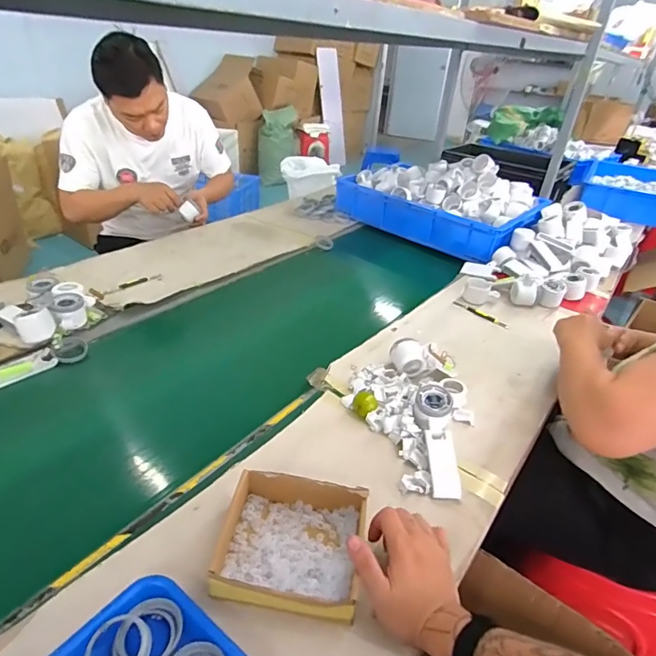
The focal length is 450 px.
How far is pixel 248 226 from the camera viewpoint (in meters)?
1.565

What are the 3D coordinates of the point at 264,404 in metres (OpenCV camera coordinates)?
(-0.126, 0.152, 0.899)

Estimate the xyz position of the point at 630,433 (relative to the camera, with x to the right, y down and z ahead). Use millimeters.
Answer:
(397, 139, 596)

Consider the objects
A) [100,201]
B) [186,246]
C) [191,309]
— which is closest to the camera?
[191,309]

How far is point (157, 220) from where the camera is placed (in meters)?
1.719

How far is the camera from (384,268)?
145.3 cm

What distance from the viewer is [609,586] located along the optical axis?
3.001 ft

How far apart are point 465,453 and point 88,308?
0.783 m

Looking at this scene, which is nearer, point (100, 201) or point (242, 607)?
point (242, 607)

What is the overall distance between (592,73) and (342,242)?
1090 mm

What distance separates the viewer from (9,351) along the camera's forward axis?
825 mm

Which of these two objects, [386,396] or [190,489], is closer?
[190,489]

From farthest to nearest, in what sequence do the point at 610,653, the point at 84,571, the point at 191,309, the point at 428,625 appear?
the point at 191,309
the point at 610,653
the point at 84,571
the point at 428,625

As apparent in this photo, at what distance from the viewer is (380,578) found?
477mm

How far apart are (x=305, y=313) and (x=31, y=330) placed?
591 millimetres

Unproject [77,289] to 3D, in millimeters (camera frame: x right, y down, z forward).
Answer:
(-525, -82, 953)

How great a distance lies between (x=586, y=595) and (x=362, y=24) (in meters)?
1.121

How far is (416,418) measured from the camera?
73.9 cm

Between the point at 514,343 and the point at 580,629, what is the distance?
0.544m

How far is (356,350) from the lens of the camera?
0.938 metres

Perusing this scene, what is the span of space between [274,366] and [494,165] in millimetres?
1109

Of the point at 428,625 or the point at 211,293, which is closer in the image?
the point at 428,625

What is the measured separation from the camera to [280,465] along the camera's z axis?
657mm
